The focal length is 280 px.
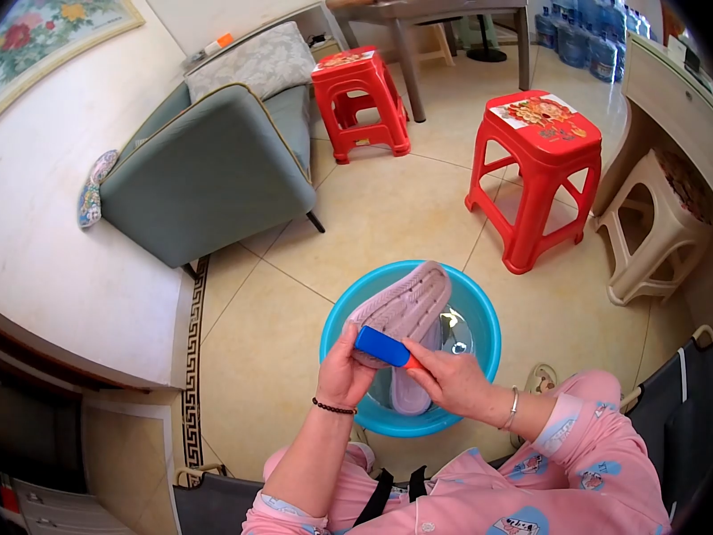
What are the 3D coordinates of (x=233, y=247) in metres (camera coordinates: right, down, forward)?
(-0.626, -0.102, 1.308)

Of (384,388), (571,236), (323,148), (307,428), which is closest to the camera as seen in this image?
(307,428)

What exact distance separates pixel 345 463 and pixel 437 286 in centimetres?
37.3

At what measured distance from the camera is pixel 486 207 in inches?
32.90

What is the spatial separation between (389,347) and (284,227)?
983 mm

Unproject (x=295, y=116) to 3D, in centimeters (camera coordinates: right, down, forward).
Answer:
(-26.7, -69.0, 109.5)

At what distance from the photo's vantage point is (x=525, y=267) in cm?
80.4

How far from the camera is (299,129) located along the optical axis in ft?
3.366

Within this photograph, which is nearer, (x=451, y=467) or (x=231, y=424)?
(x=451, y=467)

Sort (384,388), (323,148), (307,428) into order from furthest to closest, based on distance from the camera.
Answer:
(323,148)
(384,388)
(307,428)

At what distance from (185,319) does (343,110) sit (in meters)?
1.406

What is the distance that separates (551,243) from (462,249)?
32.9 cm

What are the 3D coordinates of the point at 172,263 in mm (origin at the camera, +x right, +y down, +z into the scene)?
(-871, -21, 1093)

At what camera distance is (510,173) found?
1.019 m

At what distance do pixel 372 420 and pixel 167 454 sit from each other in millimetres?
1154

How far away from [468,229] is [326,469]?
0.909 metres

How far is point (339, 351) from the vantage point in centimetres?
33.8

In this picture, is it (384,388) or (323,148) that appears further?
(323,148)

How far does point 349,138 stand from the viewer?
1212mm

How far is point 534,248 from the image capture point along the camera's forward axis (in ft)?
2.403

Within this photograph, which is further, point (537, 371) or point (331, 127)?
point (331, 127)

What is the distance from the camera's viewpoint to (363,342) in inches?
13.43

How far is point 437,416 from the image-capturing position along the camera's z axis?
46.3 centimetres
